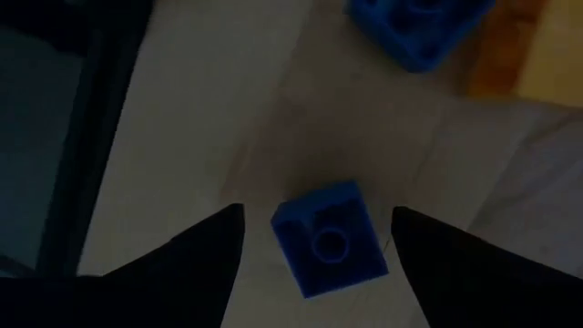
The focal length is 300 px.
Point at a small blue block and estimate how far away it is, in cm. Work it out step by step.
Location: (321, 222)
Opposite edges: (310, 193), (343, 286)
Size in pixels = √((343 - 310)² + (286 - 193)²) = 99 px
Physical size ≈ 3.5 cm
Depth = focal length · physical size / size in pixels = 300 · 3.5 / 99 = 10.6 cm
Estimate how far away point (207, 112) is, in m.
0.116
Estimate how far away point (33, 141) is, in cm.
12.9
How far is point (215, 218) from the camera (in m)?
0.092
